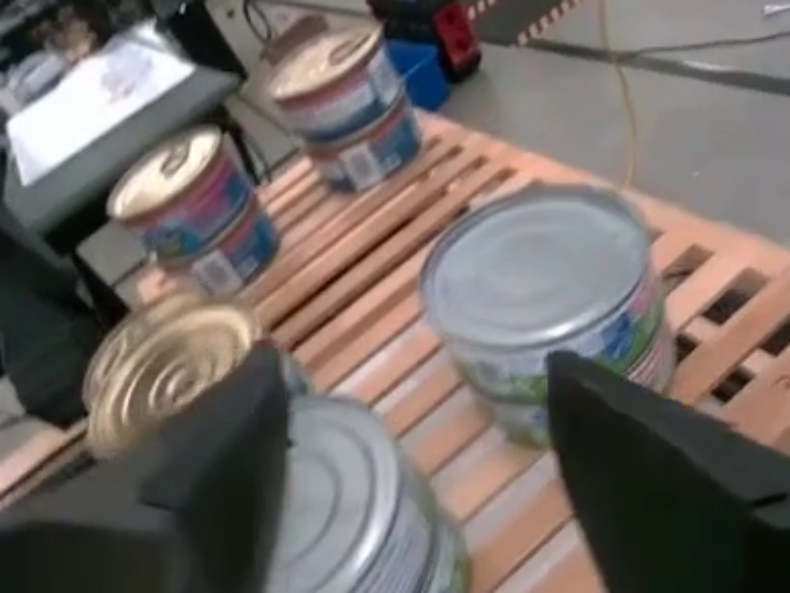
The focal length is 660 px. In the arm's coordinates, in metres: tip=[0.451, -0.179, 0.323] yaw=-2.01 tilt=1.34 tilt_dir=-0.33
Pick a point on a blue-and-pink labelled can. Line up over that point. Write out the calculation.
Blue-and-pink labelled can: at (359, 159)
Going straight down, the gripper lands: below the image
Offset right in the image ≈ -0.064 m
Offset up in the image ≈ 0.322 m
Image right, in the arm's axes = (cos(yaw), sin(yaw)) = (cos(-2.01), sin(-2.01)) = (-0.425, -0.905)
Image up, in the arm's axes = (-sin(yaw), cos(yaw)) = (0.905, -0.425)
Move = offset right * image right + offset up * image up = -0.064 * (-0.425, -0.905) + 0.322 * (0.905, -0.425) = (0.319, -0.079) m
Target = tip + move = (0.451, -0.179) + (0.319, -0.079) = (0.770, -0.258) m
Distance to move = sqrt(0.319^2 + (-0.079)^2) = 0.329 m
Lined up before moving (within 0.02 m)? 0.329 >= 0.02, so no
